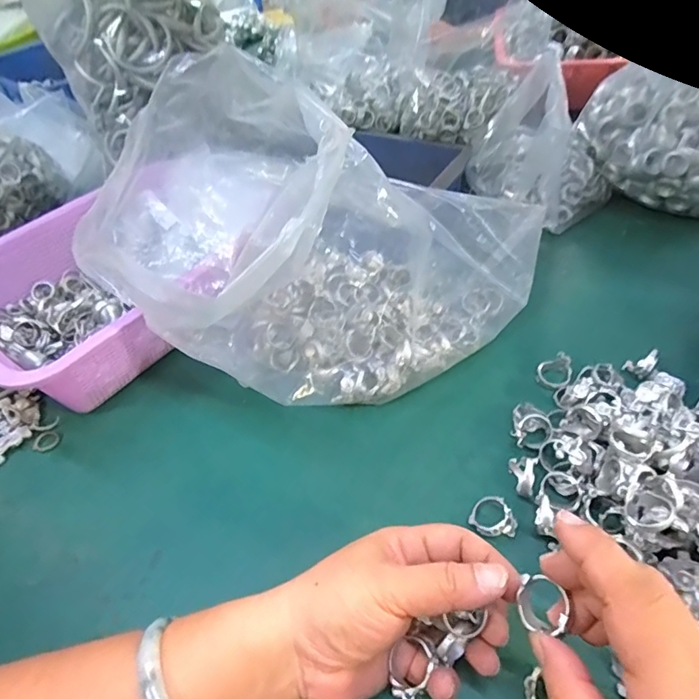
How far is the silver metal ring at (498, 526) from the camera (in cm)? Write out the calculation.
Opposite edges: (467, 522), (517, 522)
True size ~ 3.2 cm
Apparent size = 517 - 467 = 50 px
Focal length ~ 500 px
Depth = focal length * true size / apparent size = 500 * 3.2 / 50 = 32.0 cm
